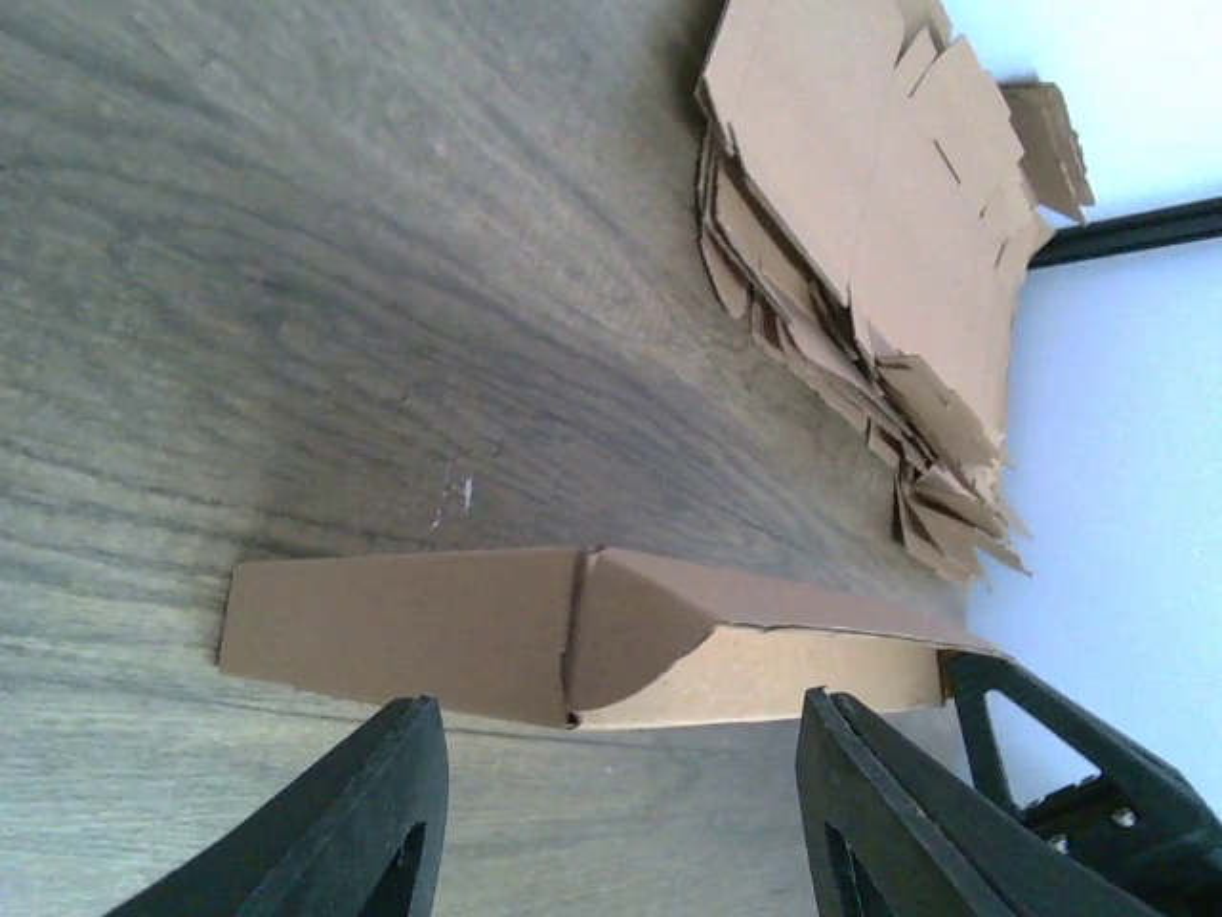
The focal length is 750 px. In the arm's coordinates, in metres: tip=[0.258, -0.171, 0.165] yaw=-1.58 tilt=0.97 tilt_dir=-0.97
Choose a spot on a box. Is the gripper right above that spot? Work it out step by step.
Box: pixel (608, 639)
Going straight down, the gripper lands at: (165, 623)
Offset right in the picture: about 0.018 m
Offset up in the picture: about 0.008 m, ignoring height (the point only appears below the landing spot because of the viewpoint)
Picture right, in the arm's axes = (cos(yaw), sin(yaw)) = (cos(-1.58), sin(-1.58)) = (-0.009, -1.000)
Picture up, in the arm's axes = (-sin(yaw), cos(yaw)) = (1.000, -0.009)
Move = offset right * picture right + offset up * picture up = 0.018 * (-0.009, -1.000) + 0.008 * (1.000, -0.009) = (0.008, -0.018) m
New position = tip + move = (0.258, -0.171) + (0.008, -0.018) = (0.266, -0.189) m
Distance to move = sqrt(0.008^2 + (-0.018)^2) = 0.01970 m
Lined up (within 0.02 m)? 0.01970 < 0.02, so yes
